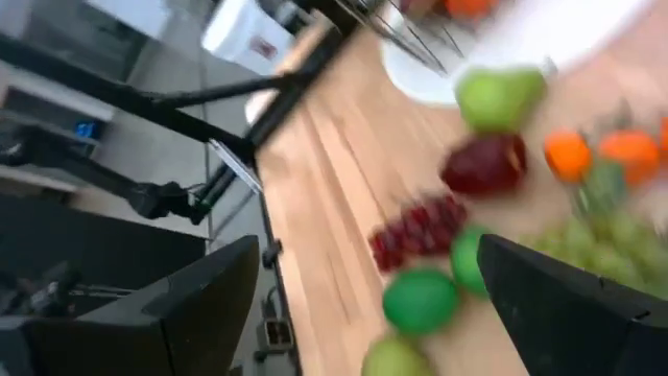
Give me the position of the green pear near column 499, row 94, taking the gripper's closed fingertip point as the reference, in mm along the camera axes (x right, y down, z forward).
(150, -112, 220)
